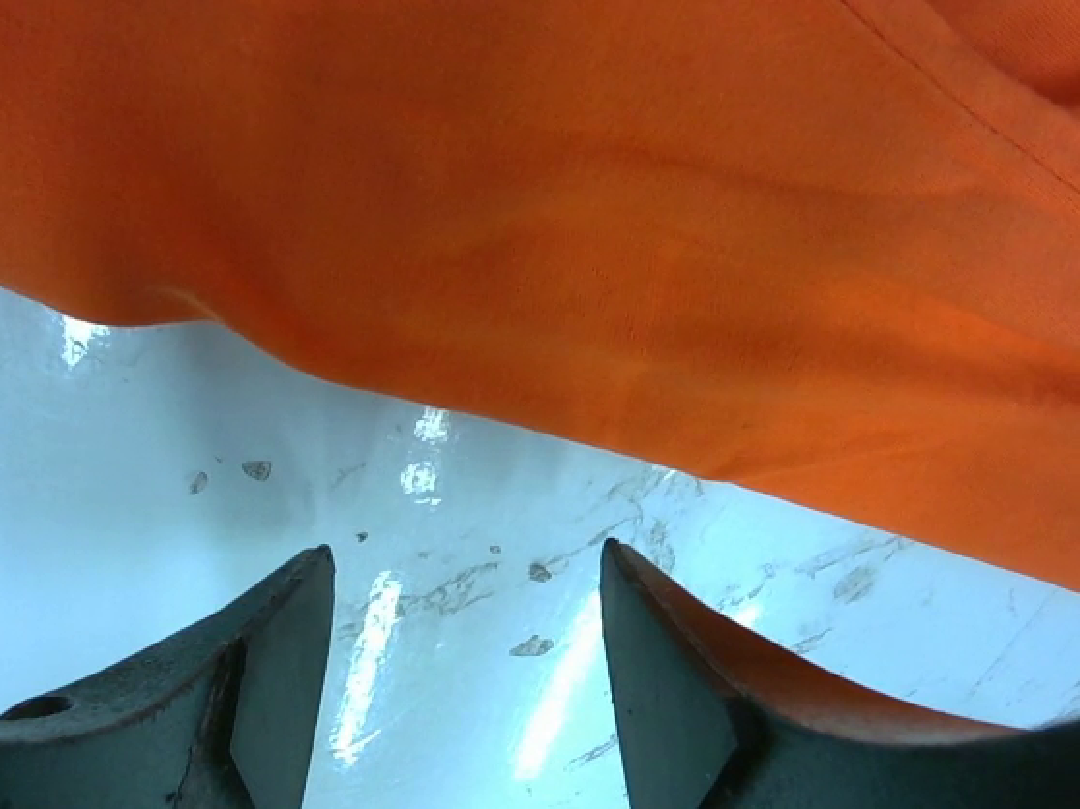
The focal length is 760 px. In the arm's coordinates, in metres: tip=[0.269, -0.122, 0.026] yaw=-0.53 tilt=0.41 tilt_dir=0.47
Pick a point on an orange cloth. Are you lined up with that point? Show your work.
Orange cloth: at (755, 242)
Where the gripper would land: (444, 512)
Offset right in the image ≈ 0.057 m
Offset up in the image ≈ 0.057 m
Image right, in the arm's axes = (cos(yaw), sin(yaw)) = (cos(-0.53), sin(-0.53)) = (0.863, -0.506)
Image up, in the arm's axes = (-sin(yaw), cos(yaw)) = (0.506, 0.863)
Move = offset right * image right + offset up * image up = 0.057 * (0.863, -0.506) + 0.057 * (0.506, 0.863) = (0.078, 0.020) m
Goal = tip + move = (0.269, -0.122) + (0.078, 0.020) = (0.347, -0.102) m
Distance to move = sqrt(0.078^2 + 0.020^2) = 0.081 m
Lined up (within 0.02 m)? 0.081 >= 0.02, so no
